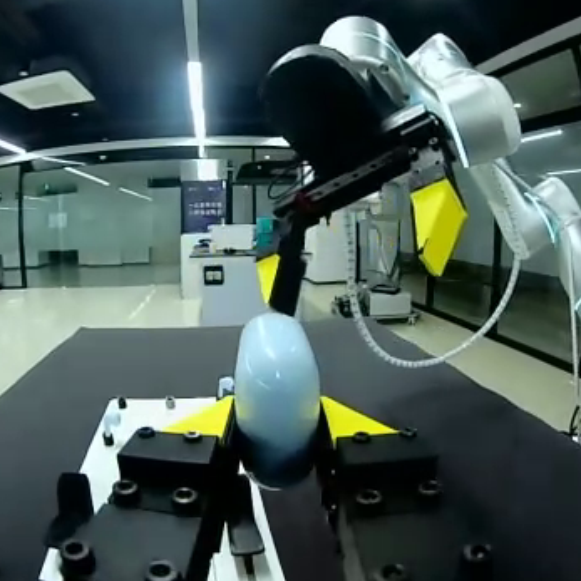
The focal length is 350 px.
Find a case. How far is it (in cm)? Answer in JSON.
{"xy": [278, 389], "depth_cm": 9.1}
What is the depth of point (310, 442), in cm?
9.5
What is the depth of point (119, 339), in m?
0.680
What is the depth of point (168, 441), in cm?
7.7
